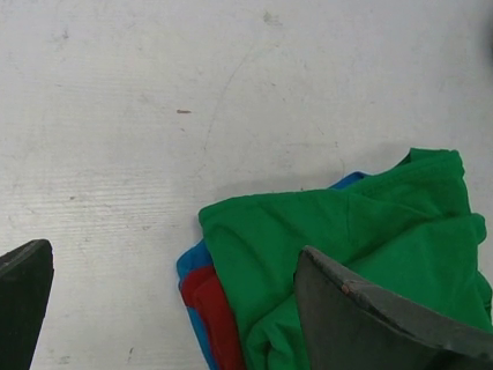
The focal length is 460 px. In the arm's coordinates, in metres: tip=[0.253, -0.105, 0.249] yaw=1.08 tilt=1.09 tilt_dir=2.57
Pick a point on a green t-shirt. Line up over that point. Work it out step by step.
Green t-shirt: pixel (403, 228)
Where the gripper would land: (137, 276)
Error right in the image: about 0.192 m
Error up in the image: about 0.036 m
Image right, in the arm's axes = (cos(yaw), sin(yaw)) = (cos(1.08), sin(1.08)) = (0.471, 0.882)
Image up, in the arm's axes = (-sin(yaw), cos(yaw)) = (-0.882, 0.471)
Move = error right * image right + error up * image up = 0.192 * (0.471, 0.882) + 0.036 * (-0.882, 0.471) = (0.059, 0.186) m
New position = tip + move = (0.253, -0.105) + (0.059, 0.186) = (0.312, 0.081) m
Length of the move = sqrt(0.059^2 + 0.186^2) = 0.195 m
Lined up before moving (within 0.02 m)? 0.195 >= 0.02, so no
